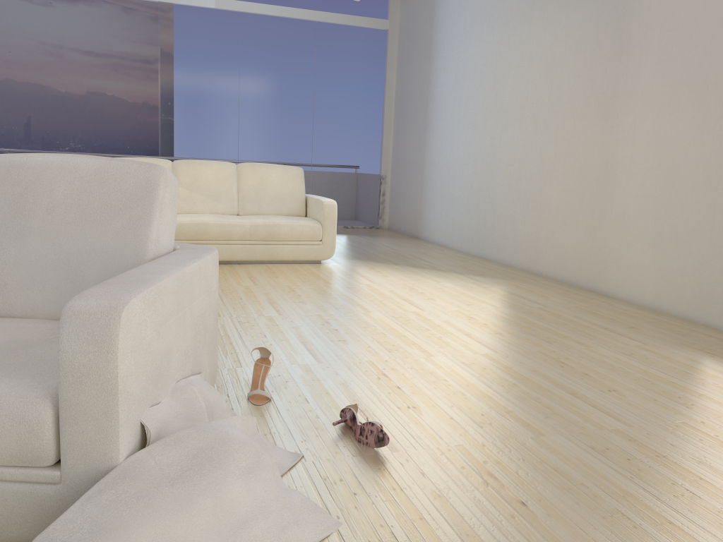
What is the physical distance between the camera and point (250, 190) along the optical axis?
5.81m

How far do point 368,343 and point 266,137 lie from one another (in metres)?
5.78

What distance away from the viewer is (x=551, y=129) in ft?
17.5

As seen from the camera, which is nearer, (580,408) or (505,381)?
(580,408)

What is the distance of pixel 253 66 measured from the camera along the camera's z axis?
8121mm

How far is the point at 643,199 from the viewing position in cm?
434

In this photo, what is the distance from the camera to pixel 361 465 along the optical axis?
184 centimetres

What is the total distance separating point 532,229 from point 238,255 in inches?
102

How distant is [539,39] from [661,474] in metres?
4.51

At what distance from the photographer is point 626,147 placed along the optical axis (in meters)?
4.48

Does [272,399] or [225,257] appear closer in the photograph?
[272,399]

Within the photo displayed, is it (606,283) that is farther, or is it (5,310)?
(606,283)

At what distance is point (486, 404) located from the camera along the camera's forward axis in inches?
93.4

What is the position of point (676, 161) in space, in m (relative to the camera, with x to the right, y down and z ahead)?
(2.04, -0.71, 4.06)

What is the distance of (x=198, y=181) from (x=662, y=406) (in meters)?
4.40

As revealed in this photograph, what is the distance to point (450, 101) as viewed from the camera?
7102 mm

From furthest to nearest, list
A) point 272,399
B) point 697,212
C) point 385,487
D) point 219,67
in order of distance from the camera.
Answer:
point 219,67 → point 697,212 → point 272,399 → point 385,487

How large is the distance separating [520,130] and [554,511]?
15.3 ft

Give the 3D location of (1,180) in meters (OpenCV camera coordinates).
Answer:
(-1.07, -0.27, 1.86)

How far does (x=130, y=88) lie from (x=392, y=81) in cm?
752

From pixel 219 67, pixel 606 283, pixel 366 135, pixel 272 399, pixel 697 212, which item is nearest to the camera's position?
pixel 272 399

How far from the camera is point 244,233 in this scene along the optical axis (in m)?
5.28

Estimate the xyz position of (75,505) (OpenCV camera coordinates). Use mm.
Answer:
(-549, 451, 1203)
